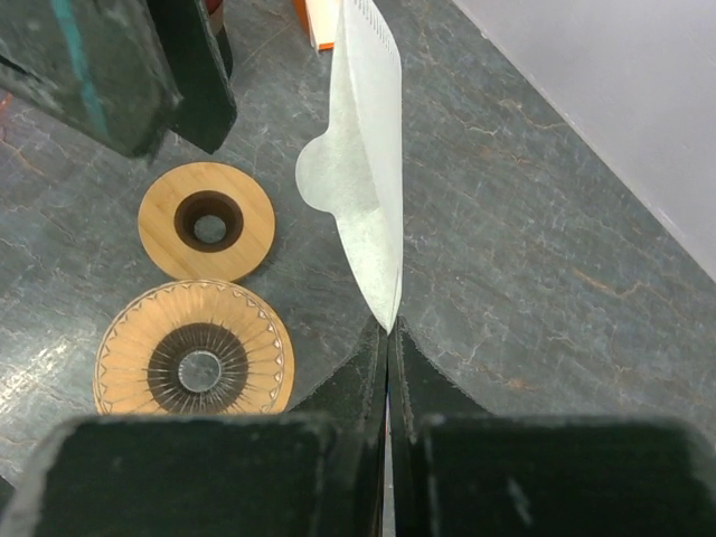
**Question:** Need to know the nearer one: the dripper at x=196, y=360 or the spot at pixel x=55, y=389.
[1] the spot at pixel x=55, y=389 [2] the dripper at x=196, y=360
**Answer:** [2] the dripper at x=196, y=360

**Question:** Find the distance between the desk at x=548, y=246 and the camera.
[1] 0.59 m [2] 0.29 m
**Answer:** [1] 0.59 m

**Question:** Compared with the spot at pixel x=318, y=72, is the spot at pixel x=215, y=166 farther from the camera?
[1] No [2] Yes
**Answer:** [1] No

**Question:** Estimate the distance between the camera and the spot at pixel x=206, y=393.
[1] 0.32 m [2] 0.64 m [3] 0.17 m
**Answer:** [1] 0.32 m

